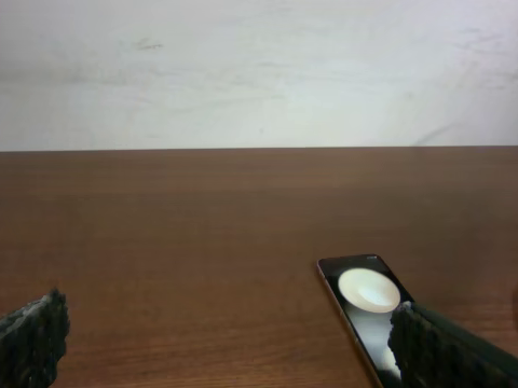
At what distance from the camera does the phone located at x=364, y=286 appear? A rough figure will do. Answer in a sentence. The photo places the phone located at x=364, y=286 at a depth of 33cm.
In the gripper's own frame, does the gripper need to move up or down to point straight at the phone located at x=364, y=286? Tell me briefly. Go down.
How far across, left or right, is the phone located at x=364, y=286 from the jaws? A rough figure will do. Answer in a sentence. The left/right displacement of the phone located at x=364, y=286 relative to the tool tip is 12cm to the right.
